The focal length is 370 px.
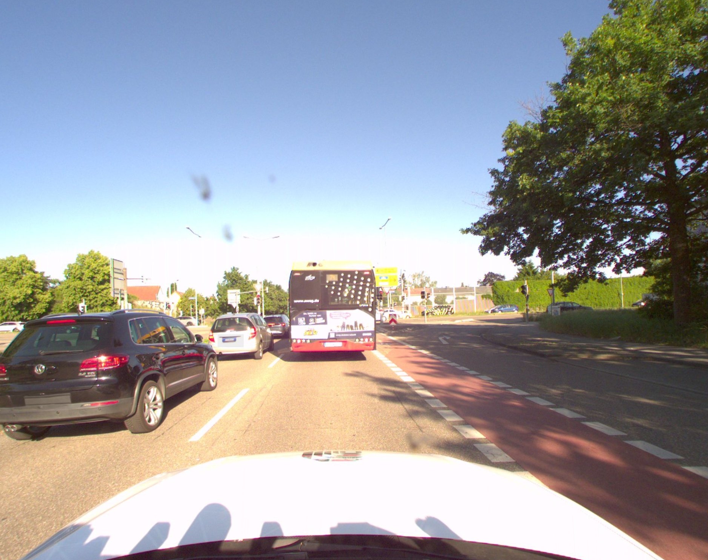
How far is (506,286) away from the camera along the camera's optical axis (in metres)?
68.9

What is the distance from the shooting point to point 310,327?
1050 centimetres

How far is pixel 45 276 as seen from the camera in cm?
6472

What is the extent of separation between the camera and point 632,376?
8.48 meters

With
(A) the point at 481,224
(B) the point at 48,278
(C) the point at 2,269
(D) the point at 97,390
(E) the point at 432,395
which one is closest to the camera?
(D) the point at 97,390

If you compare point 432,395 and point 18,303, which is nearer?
point 432,395

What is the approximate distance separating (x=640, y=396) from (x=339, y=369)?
6.09m

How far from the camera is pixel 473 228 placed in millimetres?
16382

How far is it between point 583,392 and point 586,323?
11.2m

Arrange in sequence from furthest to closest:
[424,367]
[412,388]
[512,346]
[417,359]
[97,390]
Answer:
1. [512,346]
2. [417,359]
3. [424,367]
4. [412,388]
5. [97,390]

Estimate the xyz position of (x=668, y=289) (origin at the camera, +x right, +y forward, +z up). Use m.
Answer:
(13.18, 16.59, -0.45)

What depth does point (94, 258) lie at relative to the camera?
56168 mm

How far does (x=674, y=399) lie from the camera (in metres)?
6.34

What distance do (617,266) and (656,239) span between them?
1.78 metres

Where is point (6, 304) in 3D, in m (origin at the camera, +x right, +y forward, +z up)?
(-52.40, 51.11, -3.63)

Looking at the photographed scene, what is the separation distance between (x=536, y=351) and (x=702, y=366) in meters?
3.97

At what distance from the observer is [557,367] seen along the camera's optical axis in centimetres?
979

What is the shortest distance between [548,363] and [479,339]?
806cm

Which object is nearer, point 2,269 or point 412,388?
point 412,388

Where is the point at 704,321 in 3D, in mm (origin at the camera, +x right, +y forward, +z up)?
(12440, 14034, -1537)

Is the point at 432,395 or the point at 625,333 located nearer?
the point at 432,395

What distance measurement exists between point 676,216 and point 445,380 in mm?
11930

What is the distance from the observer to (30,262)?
186 ft
